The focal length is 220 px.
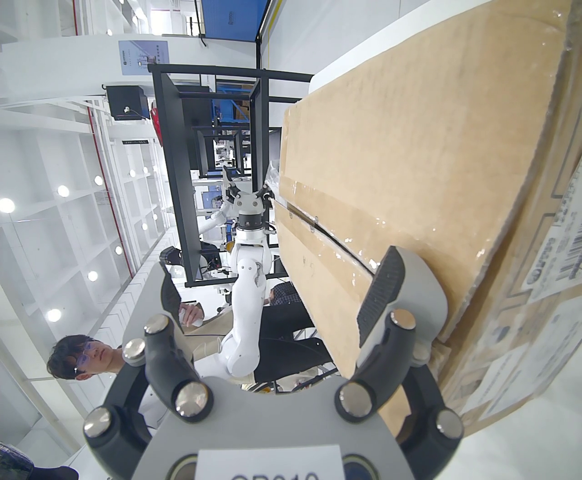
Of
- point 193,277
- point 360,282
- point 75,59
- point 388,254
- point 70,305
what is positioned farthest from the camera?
point 70,305

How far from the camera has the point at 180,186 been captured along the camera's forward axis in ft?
2.626

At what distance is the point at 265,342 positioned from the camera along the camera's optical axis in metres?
0.969

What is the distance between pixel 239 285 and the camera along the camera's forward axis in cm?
55.6

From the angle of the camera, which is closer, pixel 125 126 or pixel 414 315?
pixel 414 315

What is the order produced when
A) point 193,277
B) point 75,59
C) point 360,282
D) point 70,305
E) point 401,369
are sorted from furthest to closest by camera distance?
1. point 70,305
2. point 75,59
3. point 193,277
4. point 360,282
5. point 401,369

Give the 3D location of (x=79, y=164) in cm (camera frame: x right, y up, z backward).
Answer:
(-375.2, 145.6, -383.4)

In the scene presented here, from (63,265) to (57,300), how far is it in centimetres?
56.1

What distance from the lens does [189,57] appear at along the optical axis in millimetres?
2885

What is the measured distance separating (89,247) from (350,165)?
533.6cm

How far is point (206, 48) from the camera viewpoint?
2.889 meters

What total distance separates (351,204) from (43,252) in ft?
15.268

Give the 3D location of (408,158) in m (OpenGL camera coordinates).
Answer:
(0.057, 0.039, -0.099)

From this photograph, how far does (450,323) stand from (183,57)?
4093 mm

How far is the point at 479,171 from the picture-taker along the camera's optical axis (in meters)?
0.070

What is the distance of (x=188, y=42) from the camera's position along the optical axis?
9.266ft

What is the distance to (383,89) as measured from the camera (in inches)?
4.33

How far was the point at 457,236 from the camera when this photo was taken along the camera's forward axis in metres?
0.080

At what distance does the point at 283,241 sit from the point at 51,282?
4571mm

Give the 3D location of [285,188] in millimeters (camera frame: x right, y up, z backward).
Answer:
(0, 75, -312)

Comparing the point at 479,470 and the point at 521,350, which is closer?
the point at 521,350

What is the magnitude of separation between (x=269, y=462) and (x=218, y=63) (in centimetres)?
403.9
